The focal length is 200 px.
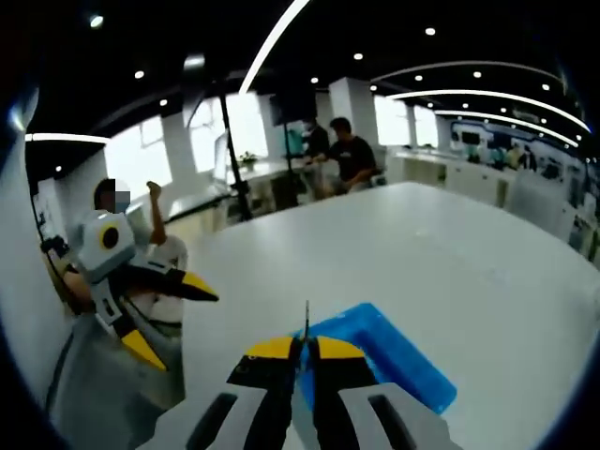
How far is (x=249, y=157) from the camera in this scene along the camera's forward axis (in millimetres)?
2878

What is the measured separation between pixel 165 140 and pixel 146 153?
483 mm

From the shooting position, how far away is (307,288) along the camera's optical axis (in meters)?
0.36

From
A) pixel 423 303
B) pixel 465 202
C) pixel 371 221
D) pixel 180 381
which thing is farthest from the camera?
pixel 465 202

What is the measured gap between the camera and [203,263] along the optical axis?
0.49m

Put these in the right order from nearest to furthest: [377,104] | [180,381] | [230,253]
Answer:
[180,381] < [230,253] < [377,104]

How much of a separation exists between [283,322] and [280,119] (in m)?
1.82

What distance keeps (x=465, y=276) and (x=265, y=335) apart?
39.6 centimetres

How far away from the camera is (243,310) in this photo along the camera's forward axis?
1.062 ft

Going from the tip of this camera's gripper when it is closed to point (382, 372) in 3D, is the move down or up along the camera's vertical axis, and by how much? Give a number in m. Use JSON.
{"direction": "down", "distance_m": 0.100}

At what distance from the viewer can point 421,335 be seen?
226 mm

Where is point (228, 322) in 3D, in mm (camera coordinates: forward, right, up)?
(301, -128, -141)

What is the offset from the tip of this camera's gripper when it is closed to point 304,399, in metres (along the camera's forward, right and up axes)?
(0.050, -0.003, -0.125)

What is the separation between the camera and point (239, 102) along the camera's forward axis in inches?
123.64

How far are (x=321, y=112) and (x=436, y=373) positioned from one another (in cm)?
471.4

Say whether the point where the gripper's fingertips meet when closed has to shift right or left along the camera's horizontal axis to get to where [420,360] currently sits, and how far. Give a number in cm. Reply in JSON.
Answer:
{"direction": "right", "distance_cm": 11.8}

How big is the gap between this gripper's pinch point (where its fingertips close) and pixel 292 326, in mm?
175

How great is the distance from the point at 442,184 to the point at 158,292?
11.896 ft

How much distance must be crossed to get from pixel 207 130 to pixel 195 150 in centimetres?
46.1

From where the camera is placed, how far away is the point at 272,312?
1.034ft

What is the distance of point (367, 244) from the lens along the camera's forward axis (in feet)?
1.55

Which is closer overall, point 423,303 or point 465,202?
point 423,303

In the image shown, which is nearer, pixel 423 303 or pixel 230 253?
pixel 423 303

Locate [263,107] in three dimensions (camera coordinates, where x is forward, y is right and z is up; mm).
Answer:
(3376, -806, 2714)

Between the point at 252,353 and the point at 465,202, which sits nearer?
the point at 252,353

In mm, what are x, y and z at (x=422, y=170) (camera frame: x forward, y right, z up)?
(2663, 1929, 1122)

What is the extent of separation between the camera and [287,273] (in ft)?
1.35
